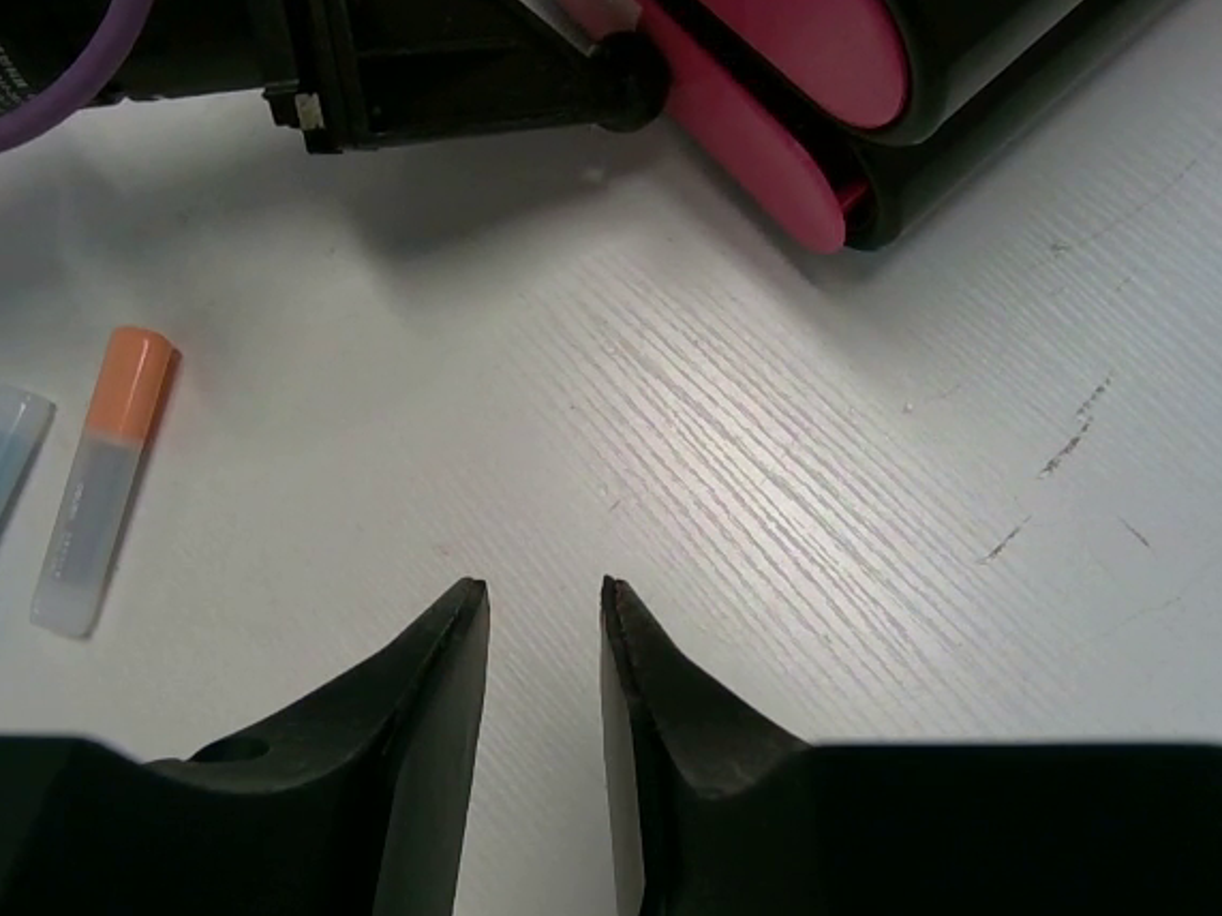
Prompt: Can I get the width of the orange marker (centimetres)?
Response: 2.2 centimetres.

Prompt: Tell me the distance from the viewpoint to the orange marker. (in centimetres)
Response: 31.4 centimetres.

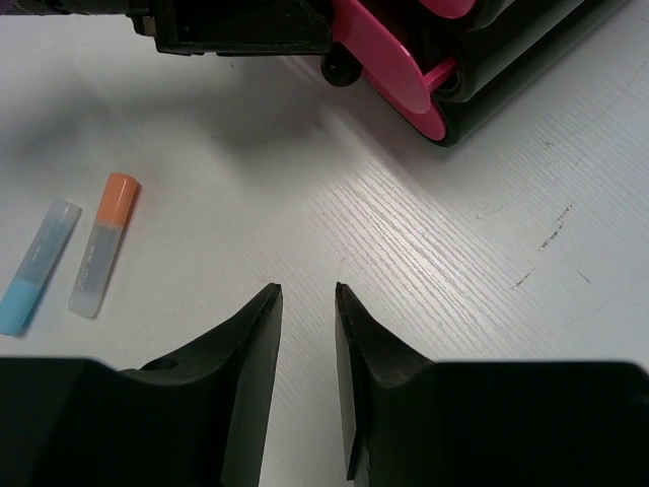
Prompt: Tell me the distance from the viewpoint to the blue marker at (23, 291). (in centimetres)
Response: 32.1 centimetres.

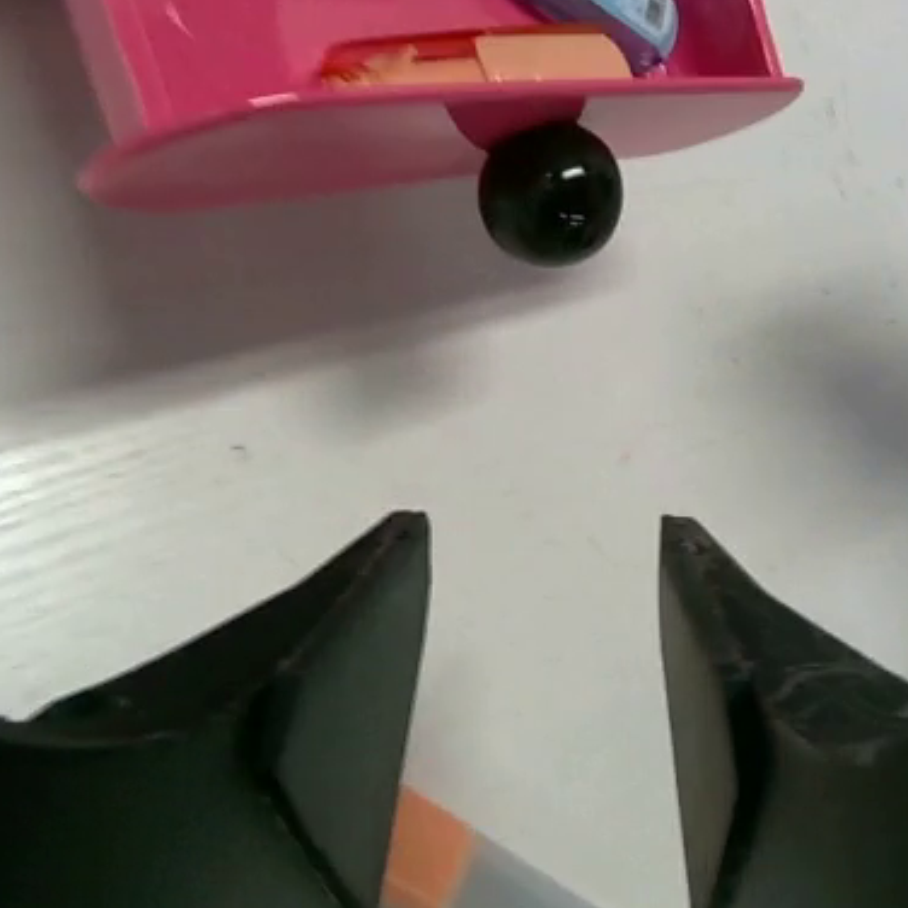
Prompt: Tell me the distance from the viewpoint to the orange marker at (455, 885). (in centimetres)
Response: 21.9 centimetres.

